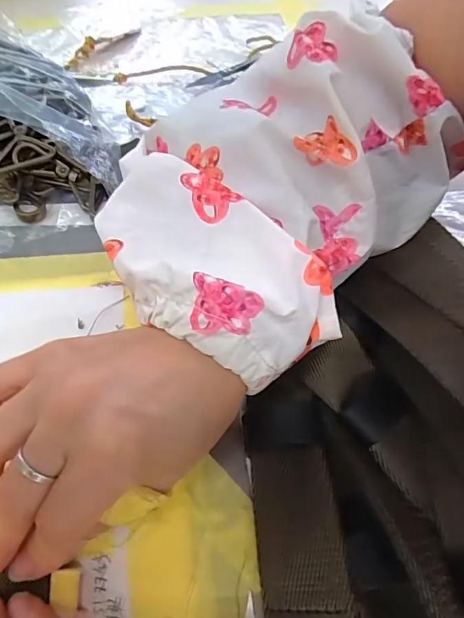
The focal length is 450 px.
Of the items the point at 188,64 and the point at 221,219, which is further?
the point at 188,64

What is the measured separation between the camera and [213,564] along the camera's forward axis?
0.578 ft

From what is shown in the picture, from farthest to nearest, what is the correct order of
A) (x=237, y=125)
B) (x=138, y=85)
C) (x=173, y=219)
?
(x=138, y=85) > (x=237, y=125) > (x=173, y=219)

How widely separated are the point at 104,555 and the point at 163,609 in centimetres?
3.1

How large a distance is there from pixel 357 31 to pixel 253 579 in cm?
24.2

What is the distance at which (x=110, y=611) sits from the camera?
0.17 metres

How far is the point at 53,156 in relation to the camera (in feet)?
0.92

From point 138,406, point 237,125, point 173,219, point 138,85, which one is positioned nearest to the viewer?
point 138,406

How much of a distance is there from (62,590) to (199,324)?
115 millimetres

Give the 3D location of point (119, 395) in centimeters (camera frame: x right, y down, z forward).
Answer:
(-3.8, 2.9, 14.7)

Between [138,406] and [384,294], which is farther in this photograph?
[384,294]

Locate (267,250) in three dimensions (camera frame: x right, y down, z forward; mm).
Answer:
(14, -23, 187)

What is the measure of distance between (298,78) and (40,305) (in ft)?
0.59

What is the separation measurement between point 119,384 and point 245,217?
0.09 meters

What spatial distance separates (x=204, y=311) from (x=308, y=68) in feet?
0.42

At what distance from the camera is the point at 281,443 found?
188 millimetres

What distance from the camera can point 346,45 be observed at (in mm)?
225

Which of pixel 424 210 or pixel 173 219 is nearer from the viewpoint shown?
pixel 173 219

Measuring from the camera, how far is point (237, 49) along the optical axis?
16.51 inches

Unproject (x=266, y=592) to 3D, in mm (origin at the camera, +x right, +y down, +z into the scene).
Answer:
(13, 108, 168)

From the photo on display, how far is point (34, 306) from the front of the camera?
246mm

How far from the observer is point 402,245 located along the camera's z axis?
0.24 metres

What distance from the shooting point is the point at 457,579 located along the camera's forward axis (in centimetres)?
16.6
